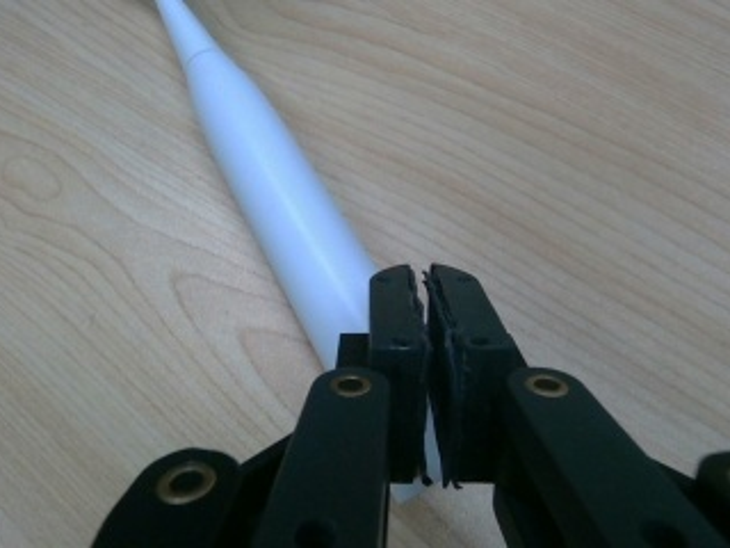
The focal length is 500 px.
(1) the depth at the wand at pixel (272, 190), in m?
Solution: That's 0.14 m.
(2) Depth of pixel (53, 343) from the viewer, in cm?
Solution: I'd estimate 14 cm.
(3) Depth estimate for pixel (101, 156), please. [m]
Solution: The depth is 0.17 m.
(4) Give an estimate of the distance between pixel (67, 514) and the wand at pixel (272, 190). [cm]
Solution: I get 10 cm.
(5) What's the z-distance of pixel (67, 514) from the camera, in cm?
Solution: I'd say 13 cm.
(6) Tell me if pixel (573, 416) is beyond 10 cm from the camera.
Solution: no
